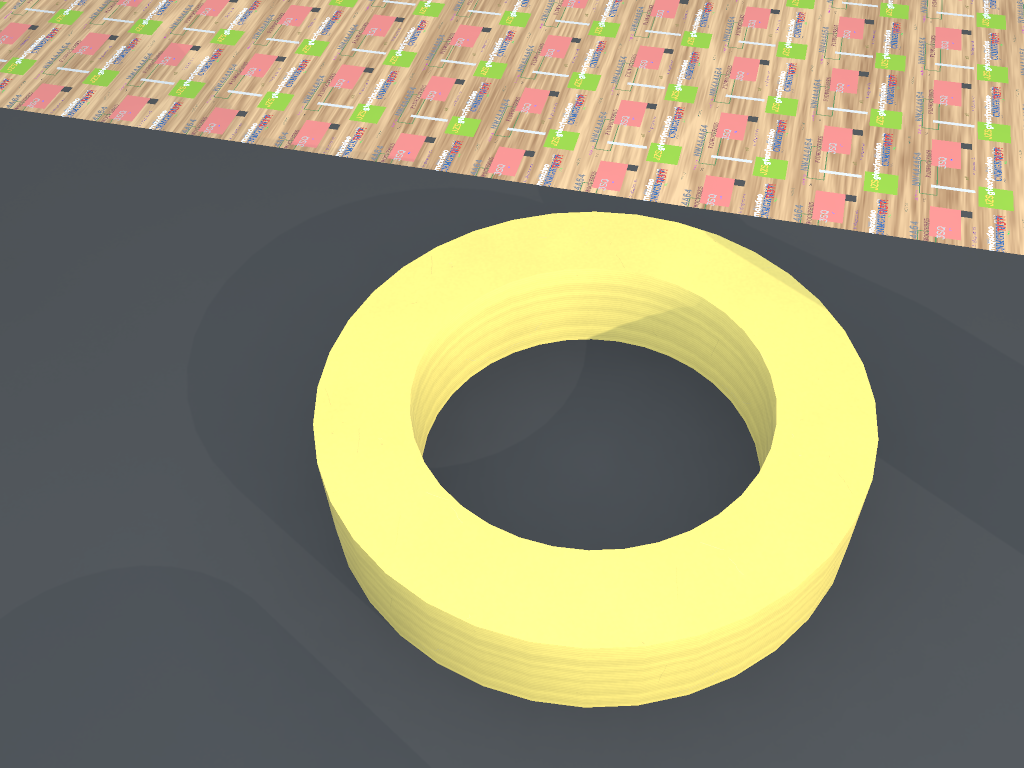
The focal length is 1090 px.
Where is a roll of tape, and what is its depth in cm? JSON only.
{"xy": [611, 598], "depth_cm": 19.6}
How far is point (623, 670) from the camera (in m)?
0.196
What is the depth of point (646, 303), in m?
0.256
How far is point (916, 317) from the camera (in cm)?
27.1
